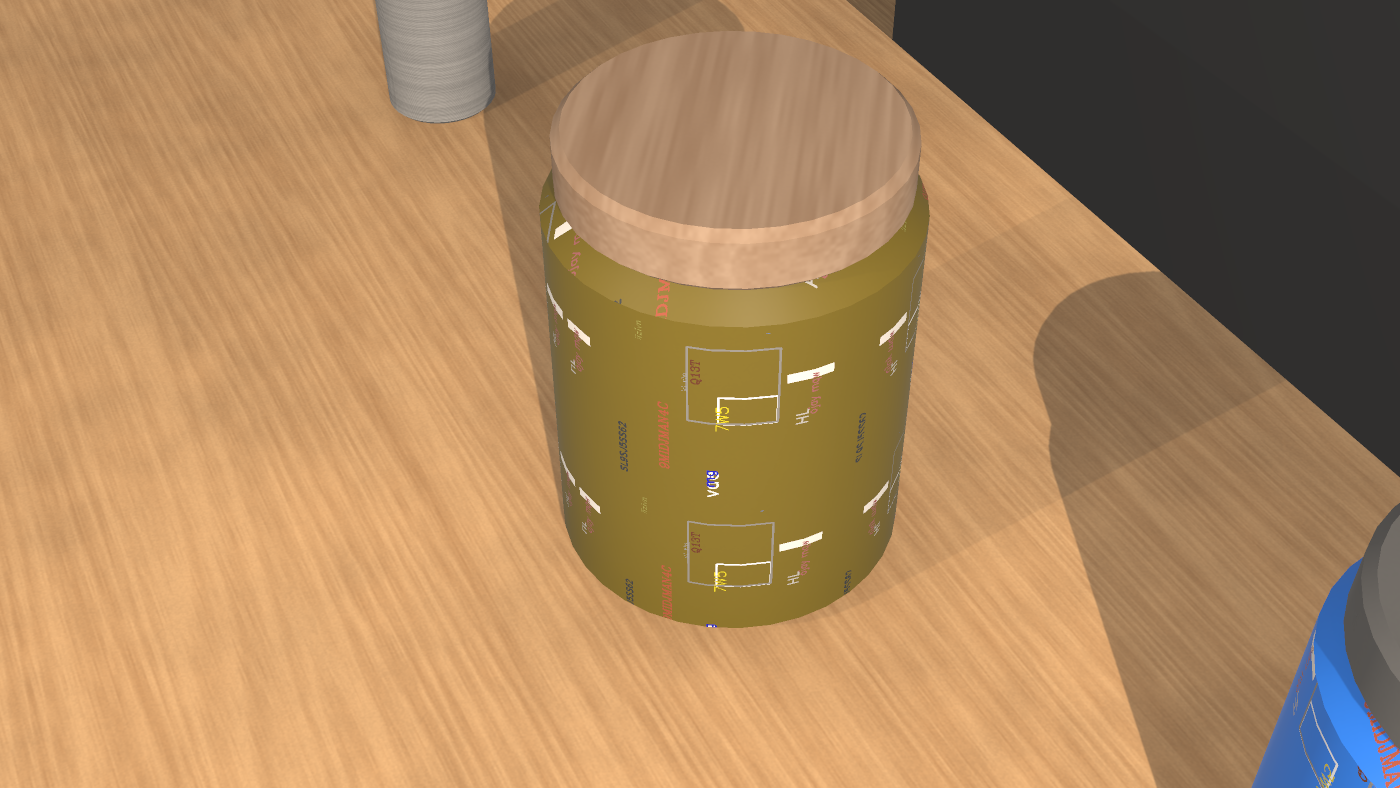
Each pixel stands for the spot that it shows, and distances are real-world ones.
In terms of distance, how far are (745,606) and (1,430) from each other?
8.32 inches

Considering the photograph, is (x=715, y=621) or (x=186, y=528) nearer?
(x=715, y=621)

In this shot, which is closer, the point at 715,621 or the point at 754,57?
the point at 754,57

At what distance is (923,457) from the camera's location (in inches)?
17.31

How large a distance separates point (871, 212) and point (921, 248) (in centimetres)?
2.6

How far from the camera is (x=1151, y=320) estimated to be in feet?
1.58

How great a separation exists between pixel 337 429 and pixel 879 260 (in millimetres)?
177

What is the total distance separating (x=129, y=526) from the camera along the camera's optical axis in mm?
422

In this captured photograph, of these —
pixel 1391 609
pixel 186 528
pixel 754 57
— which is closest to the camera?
pixel 1391 609

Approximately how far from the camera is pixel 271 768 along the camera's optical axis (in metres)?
0.37

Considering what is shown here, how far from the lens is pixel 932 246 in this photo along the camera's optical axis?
0.51 meters

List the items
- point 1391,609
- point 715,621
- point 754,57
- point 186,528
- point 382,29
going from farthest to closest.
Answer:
point 382,29 → point 186,528 → point 715,621 → point 754,57 → point 1391,609

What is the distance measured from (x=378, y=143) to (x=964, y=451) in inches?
8.93

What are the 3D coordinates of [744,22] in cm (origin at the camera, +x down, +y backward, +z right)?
(-13.4, -60.4, 1.6)

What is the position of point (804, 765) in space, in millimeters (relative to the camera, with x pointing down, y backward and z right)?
(82, -369, 23)

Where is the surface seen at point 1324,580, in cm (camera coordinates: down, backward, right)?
(4.6, -40.8, 15.3)

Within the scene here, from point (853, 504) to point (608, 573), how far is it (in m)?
0.06

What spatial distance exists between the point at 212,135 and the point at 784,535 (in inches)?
11.02

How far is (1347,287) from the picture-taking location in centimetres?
75.4

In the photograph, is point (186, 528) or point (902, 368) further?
point (186, 528)

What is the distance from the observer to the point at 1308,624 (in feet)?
1.31

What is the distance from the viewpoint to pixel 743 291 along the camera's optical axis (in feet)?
1.07

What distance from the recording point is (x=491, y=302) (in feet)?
1.60
